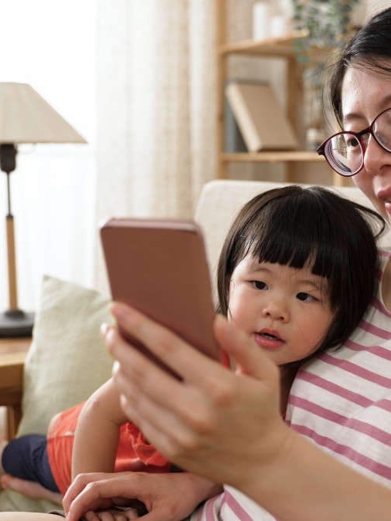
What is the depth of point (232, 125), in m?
3.254
